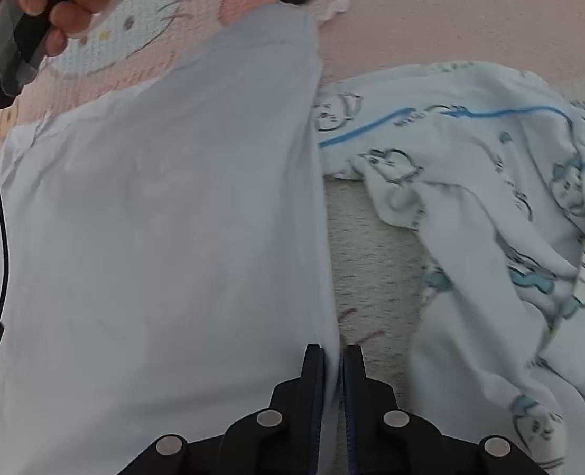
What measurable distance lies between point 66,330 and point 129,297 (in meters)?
0.054

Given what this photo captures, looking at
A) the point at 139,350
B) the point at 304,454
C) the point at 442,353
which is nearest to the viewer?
the point at 304,454

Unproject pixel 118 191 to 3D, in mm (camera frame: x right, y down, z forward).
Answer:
(-100, -27, 166)

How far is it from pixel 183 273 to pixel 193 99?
10.1cm

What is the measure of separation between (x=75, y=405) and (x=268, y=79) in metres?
0.206

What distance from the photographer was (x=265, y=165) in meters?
0.142

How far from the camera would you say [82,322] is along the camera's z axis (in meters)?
0.149

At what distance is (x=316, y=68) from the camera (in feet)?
0.516

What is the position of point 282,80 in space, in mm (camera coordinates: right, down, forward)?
(-7, -84, 159)

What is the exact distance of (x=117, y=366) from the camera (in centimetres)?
13.5

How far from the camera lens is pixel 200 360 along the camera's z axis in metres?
0.127

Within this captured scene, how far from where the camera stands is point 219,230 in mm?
141

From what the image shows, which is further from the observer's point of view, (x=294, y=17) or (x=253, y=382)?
(x=294, y=17)

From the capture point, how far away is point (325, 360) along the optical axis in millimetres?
108

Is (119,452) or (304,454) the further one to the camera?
(119,452)

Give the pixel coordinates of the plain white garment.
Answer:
(152,246)

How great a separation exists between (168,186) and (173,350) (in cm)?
8.0

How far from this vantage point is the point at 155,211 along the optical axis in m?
0.156
